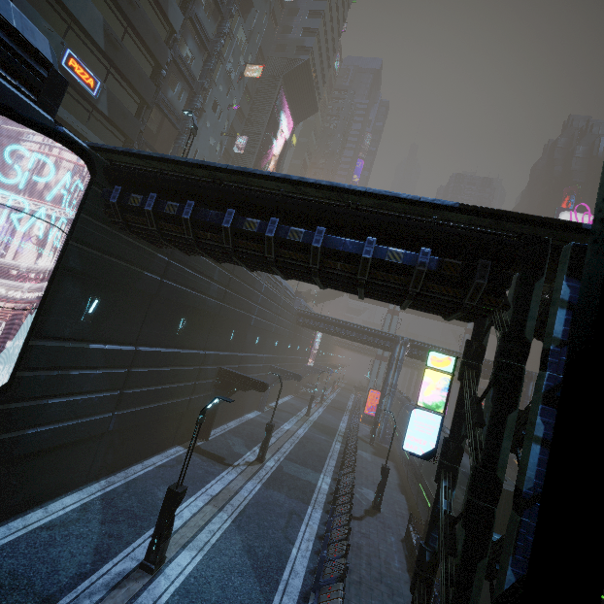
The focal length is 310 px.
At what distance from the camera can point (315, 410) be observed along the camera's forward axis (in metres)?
41.8

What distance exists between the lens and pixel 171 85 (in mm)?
27529

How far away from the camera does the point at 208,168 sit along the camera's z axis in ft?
28.8

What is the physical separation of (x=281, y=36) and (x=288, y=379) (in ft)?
155

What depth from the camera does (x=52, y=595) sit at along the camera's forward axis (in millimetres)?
8091

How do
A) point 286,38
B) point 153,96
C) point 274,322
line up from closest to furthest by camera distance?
point 153,96 < point 274,322 < point 286,38

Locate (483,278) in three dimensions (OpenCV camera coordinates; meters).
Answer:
(4.17, -0.55, 7.18)

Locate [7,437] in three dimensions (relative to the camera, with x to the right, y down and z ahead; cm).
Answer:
(-869, 400, 912)

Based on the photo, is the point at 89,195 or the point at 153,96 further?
the point at 153,96

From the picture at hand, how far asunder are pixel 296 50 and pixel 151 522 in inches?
2128

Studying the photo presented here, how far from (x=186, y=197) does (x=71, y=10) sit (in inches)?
644

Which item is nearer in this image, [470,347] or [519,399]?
[519,399]

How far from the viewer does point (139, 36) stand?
20.3 m

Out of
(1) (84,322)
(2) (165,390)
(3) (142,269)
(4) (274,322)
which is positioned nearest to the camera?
(1) (84,322)

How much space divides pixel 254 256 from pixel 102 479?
1244cm

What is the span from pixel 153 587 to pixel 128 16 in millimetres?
28631

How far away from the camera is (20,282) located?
8632 mm

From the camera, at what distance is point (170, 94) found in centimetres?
2748

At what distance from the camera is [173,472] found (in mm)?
15806

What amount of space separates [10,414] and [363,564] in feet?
46.5

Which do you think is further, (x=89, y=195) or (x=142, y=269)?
(x=142, y=269)

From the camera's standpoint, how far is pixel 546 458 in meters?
6.40

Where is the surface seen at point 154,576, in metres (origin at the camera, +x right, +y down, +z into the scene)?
(-4.56, 8.51, 9.59)
